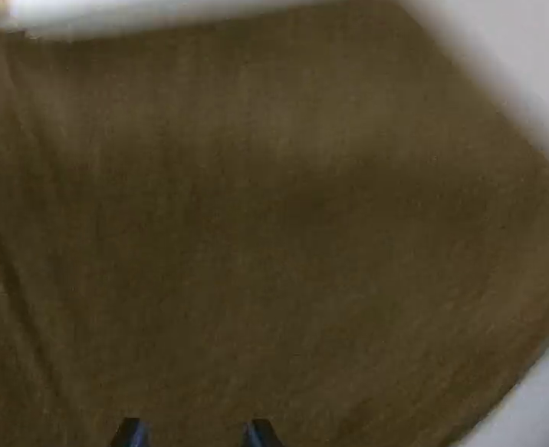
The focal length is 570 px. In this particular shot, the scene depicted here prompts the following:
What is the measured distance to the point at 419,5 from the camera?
0.396m

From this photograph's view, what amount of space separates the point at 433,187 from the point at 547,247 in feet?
0.223

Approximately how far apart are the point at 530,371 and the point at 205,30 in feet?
0.761

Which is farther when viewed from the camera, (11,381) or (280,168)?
(280,168)

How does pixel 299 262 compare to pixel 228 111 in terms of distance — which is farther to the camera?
pixel 228 111

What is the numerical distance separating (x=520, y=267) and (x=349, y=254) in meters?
0.093

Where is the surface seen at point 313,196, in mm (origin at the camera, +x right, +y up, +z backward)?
(16, 12, -241)

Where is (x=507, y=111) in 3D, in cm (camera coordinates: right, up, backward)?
(15.3, 7.5, -34.8)

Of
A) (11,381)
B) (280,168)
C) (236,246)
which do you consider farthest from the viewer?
(280,168)

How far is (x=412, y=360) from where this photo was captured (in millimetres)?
205

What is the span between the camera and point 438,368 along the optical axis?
0.207 meters

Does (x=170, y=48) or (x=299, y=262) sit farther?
(x=170, y=48)

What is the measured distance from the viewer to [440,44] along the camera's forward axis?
0.368m

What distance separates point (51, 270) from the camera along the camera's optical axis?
18.3cm

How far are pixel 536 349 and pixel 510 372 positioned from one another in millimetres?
24

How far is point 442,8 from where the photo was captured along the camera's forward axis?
41.8 centimetres

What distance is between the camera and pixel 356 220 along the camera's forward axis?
24.0 centimetres

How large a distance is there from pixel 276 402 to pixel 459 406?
75 mm

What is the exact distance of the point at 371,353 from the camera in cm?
20.1

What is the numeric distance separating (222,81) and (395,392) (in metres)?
0.163

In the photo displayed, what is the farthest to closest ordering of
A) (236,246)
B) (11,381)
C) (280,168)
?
(280,168), (236,246), (11,381)

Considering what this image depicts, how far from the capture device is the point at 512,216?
0.274 meters

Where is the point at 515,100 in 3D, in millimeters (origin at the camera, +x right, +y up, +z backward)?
(169, 88, -368)
